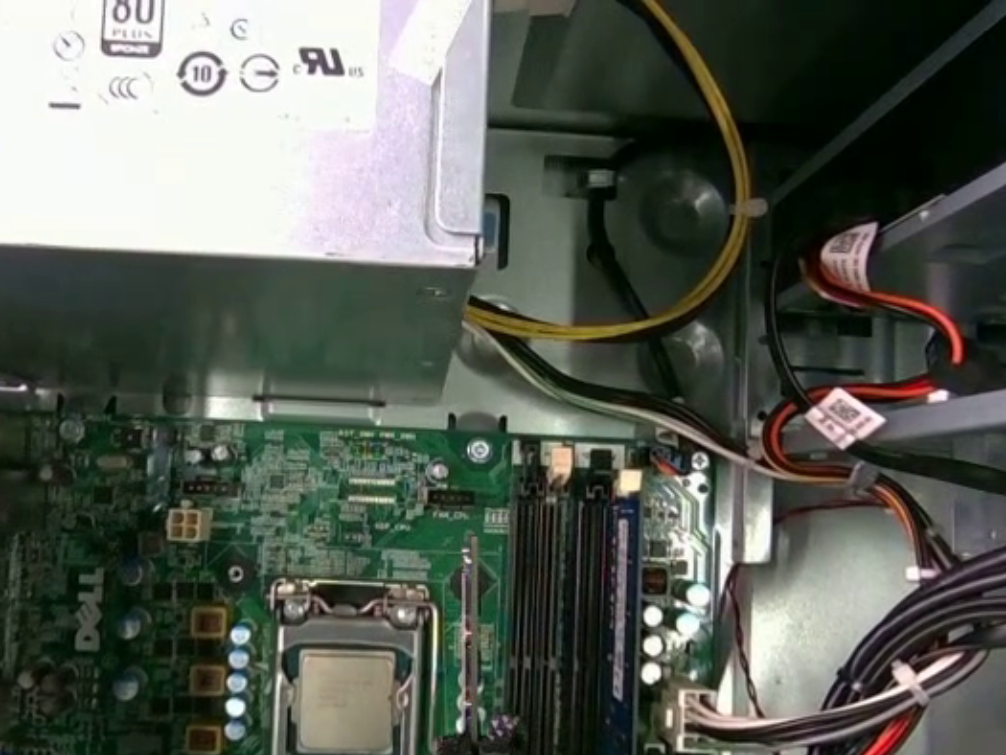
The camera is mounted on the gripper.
Question: Width of the silver square processor at (x=343, y=688) please. Answer in a sentence.
Answer: The silver square processor at (x=343, y=688) is approximately 1.2 in in width.

Question: Could you work out the distance between the green motherboard at (x=232, y=602) and the power supply box at (x=127, y=196)? Answer in a sentence.
Answer: The actual distance between the green motherboard at (x=232, y=602) and the power supply box at (x=127, y=196) is close to 6.3 in.

Question: ok so the green motherboard and the power supply box, which one is further away from the camera in this shot
Answer in a sentence.
Answer: Comparing how far the green motherboard and the power supply box are from the camera, the farther is the green motherboard.

